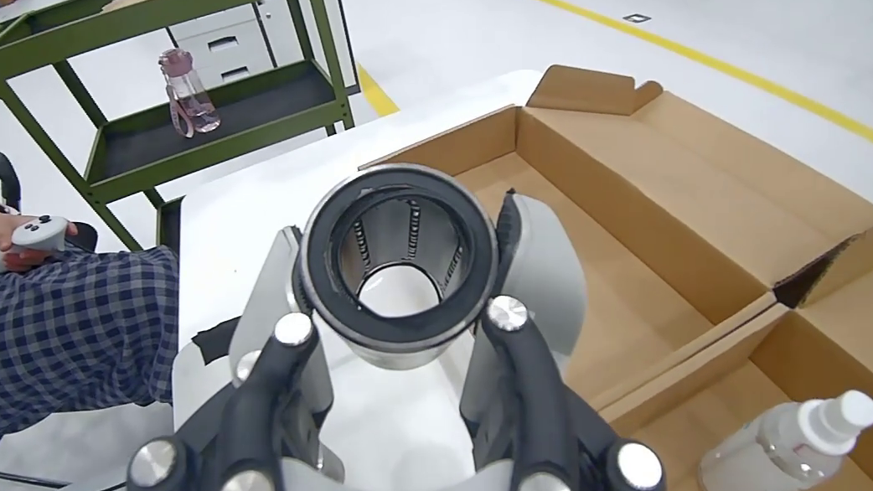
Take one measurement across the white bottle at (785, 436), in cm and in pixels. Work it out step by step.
Actual size ≈ 4.2 cm
Edges: (773, 407), (808, 489)
Apparent size = √((808 − 773)² + (489 − 407)²) = 89 px
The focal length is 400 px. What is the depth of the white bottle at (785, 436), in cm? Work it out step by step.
Distance from the camera = focal length × actual size ÷ apparent size = 400 × 4.2 ÷ 89 = 18.9 cm
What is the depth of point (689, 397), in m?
0.289
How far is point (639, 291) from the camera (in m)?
0.359
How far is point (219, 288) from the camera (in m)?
0.449
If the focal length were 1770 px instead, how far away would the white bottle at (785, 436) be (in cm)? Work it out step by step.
Distance from the camera = focal length × actual size ÷ apparent size = 1770 × 4.2 ÷ 89 = 83.5 cm
